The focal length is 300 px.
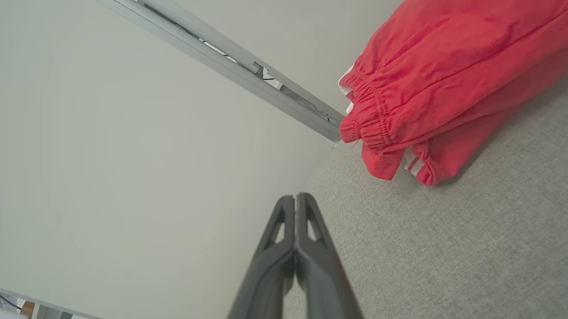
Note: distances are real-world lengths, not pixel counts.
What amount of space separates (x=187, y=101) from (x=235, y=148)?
0.497ft

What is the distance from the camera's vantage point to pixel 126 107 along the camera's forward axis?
2.232 ft

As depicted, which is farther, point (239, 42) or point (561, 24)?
point (239, 42)

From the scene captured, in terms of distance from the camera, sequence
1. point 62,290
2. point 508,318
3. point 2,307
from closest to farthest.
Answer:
point 508,318
point 62,290
point 2,307

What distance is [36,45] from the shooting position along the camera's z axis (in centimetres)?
61.8

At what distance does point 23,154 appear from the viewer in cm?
72.1

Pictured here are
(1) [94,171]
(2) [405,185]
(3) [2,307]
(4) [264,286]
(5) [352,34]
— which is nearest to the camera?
(4) [264,286]

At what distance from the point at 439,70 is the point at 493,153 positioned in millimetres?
63

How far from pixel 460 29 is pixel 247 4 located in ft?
1.658

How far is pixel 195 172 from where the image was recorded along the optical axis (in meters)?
0.757

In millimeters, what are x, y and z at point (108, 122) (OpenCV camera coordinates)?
(-404, -85, 694)

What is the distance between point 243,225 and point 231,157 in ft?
0.695

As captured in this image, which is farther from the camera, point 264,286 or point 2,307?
point 2,307

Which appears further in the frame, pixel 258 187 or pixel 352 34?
pixel 258 187

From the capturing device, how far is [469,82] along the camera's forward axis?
0.549ft

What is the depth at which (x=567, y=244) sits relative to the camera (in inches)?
4.95

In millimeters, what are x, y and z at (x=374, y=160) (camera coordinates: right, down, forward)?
(64, 1, 212)

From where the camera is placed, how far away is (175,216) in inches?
32.08

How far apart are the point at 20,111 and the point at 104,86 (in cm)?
21.0

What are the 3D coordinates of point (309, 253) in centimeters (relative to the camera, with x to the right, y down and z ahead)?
(0.6, 2.4, 7.4)

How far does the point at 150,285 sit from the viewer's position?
93.1 centimetres

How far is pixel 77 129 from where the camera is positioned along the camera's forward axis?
69.8cm

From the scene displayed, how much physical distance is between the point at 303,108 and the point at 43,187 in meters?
0.691
